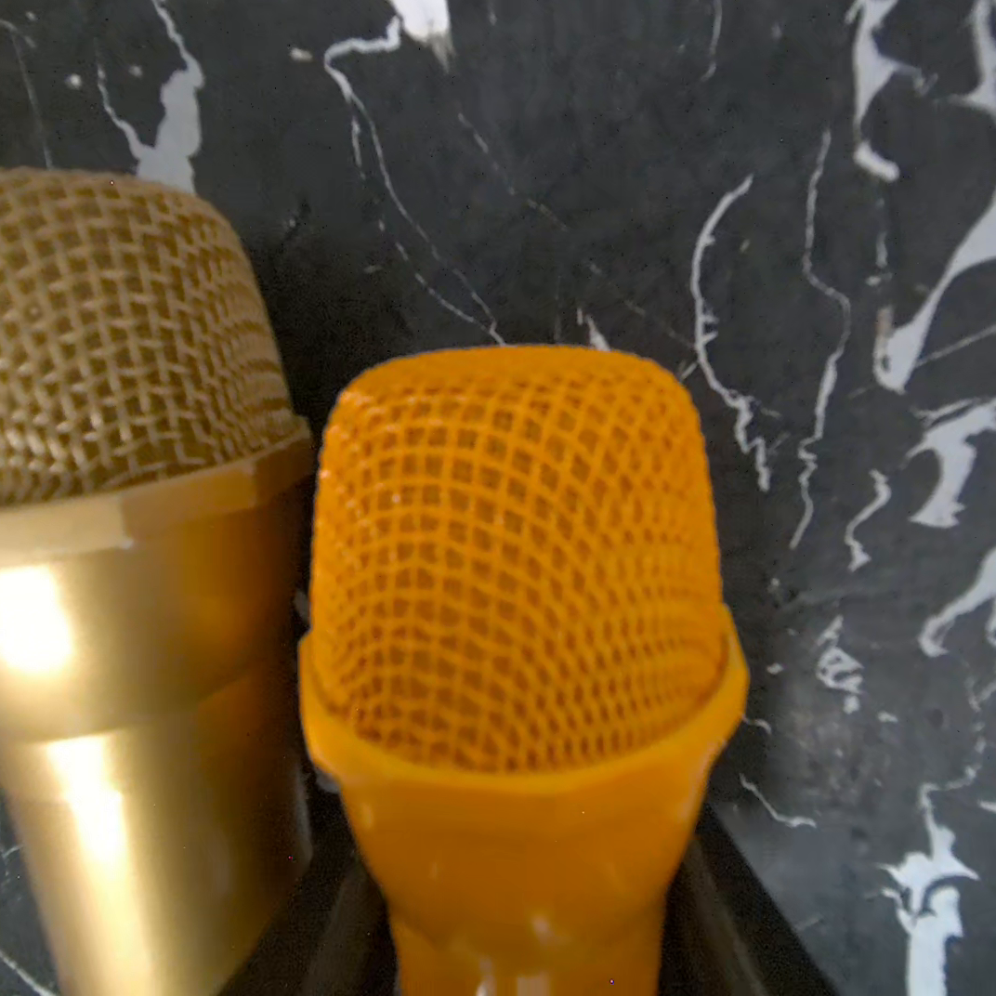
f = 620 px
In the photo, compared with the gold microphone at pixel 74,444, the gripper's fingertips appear lower.
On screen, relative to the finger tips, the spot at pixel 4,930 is lower.
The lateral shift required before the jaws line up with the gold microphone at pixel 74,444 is 4.4 centimetres left.
